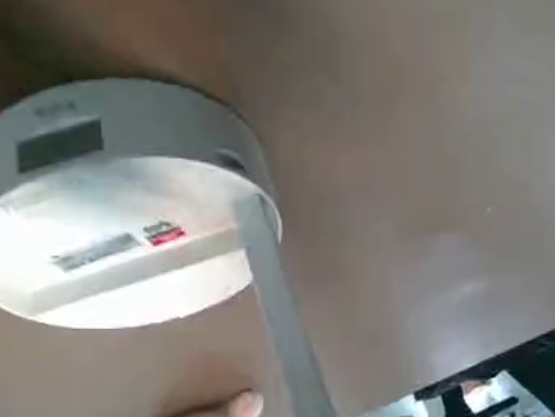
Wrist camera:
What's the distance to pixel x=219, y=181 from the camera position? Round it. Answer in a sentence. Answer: From the look of it, pixel x=219, y=181 is 9 inches from the camera.
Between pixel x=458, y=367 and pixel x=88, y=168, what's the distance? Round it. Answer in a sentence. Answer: A string stretched from pixel x=458, y=367 to pixel x=88, y=168 would measure 20 inches.
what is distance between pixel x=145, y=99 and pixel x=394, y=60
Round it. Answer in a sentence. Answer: Measured in 3D, the distance from pixel x=145, y=99 to pixel x=394, y=60 is 4 inches.
